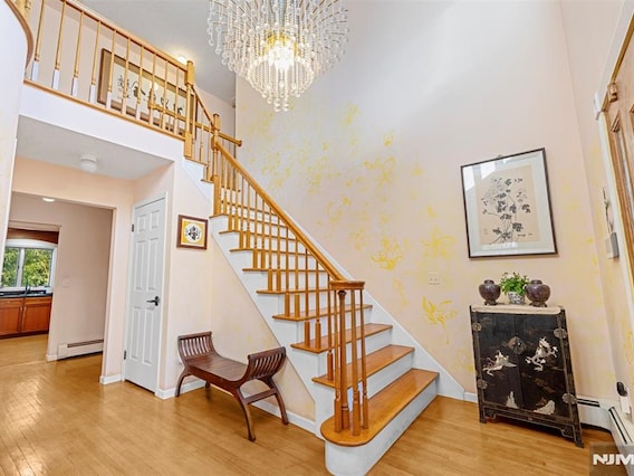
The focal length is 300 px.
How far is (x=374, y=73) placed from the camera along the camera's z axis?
367 cm

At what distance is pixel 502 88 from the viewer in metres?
2.88

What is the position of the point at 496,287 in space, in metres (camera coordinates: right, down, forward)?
(1.45, 0.40, 2.53)

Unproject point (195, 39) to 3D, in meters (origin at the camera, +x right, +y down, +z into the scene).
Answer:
(-1.88, -3.07, 4.61)

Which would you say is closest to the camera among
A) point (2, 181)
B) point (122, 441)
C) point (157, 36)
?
point (2, 181)

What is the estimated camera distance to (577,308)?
2479 millimetres

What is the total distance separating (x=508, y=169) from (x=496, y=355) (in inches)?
63.1

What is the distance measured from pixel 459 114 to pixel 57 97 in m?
3.63

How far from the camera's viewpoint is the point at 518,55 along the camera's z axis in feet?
9.28

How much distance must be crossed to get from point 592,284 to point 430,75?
243cm

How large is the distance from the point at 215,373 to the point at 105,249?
12.6 ft

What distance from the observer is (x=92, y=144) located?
2731 millimetres

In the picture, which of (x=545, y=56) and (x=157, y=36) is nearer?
(x=545, y=56)

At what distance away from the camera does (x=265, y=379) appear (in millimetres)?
2438

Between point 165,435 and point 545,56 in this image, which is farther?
point 545,56

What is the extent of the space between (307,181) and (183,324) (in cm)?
236

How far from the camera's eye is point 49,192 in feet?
10.4

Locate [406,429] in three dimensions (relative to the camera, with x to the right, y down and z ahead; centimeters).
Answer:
(66, 142, 228)

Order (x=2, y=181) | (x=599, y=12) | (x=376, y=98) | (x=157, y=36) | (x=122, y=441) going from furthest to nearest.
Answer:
(x=157, y=36) > (x=376, y=98) > (x=122, y=441) > (x=599, y=12) > (x=2, y=181)

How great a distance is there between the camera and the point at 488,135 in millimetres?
2928

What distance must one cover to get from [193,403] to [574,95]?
4191 mm

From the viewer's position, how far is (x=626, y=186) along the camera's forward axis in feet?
5.21

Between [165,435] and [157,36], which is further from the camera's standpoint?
[157,36]
